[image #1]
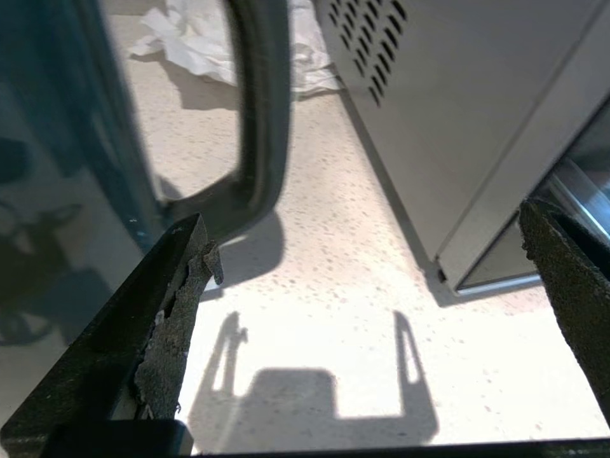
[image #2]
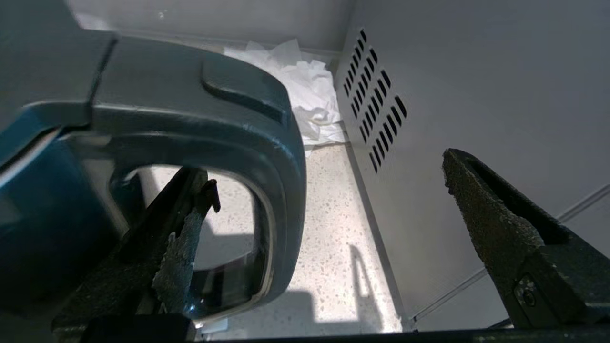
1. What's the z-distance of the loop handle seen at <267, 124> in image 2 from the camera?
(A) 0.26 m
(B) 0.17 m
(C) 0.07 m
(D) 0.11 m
(C) 0.07 m
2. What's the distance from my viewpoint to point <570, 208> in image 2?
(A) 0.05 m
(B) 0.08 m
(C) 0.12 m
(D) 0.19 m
(C) 0.12 m
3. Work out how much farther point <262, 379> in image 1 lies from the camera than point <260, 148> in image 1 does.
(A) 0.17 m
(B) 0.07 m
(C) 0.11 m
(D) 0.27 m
(B) 0.07 m
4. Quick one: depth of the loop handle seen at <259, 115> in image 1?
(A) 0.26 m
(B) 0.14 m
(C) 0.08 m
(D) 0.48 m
(B) 0.14 m
